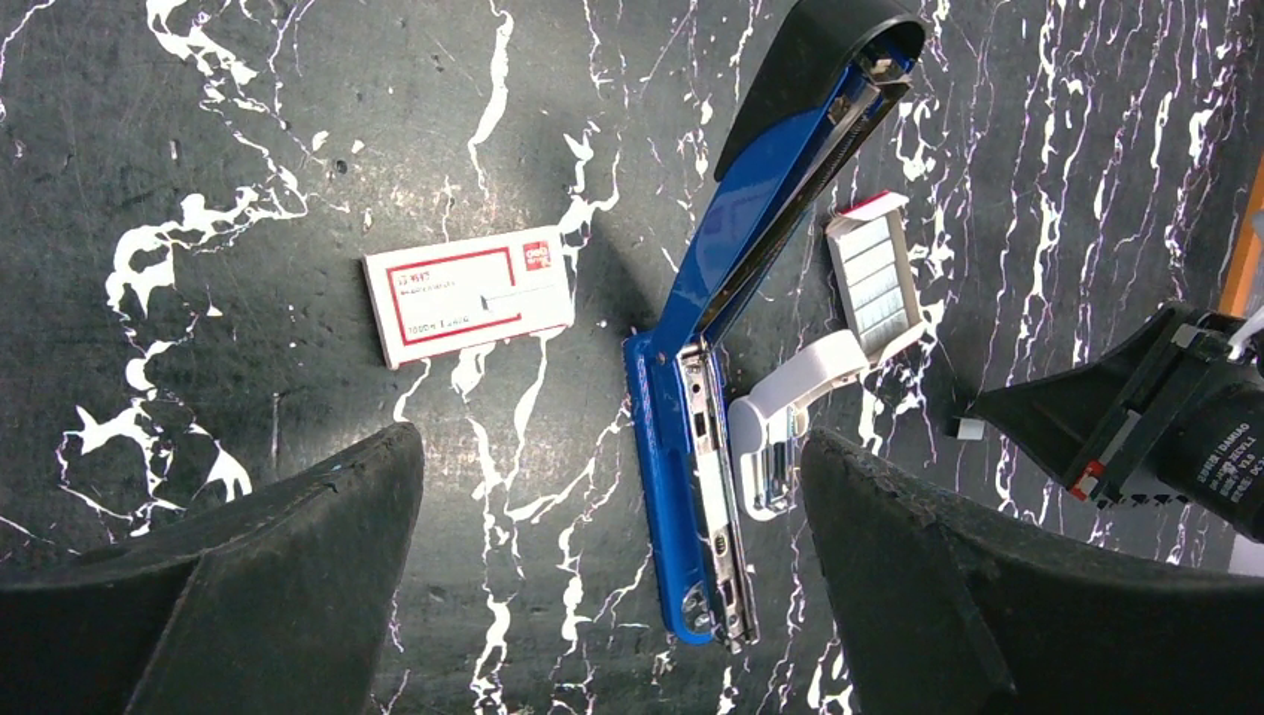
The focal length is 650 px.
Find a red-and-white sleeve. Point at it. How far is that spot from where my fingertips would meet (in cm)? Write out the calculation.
Where the fingertips would meet: at (609, 440), depth ≈ 14.9 cm
Red-and-white sleeve: at (470, 294), depth ≈ 22.5 cm
Ahead = object depth − fingertip depth = 22.5 − 14.9 = 7.6 cm
Right of the fingertips ≈ -5.0 cm
Down from the fingertips ≈ -4.2 cm
Straight-line distance = √(ahead² + right² + down²) = √(7.6² + (-5.0)² + (-4.2)²) = 10.0 cm
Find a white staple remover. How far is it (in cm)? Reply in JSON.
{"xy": [783, 417], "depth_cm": 28.6}
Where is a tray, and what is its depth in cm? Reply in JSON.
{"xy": [877, 280], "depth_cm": 32.9}
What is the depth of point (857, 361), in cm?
24.3
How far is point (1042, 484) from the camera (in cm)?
43.8
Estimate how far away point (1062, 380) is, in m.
0.331
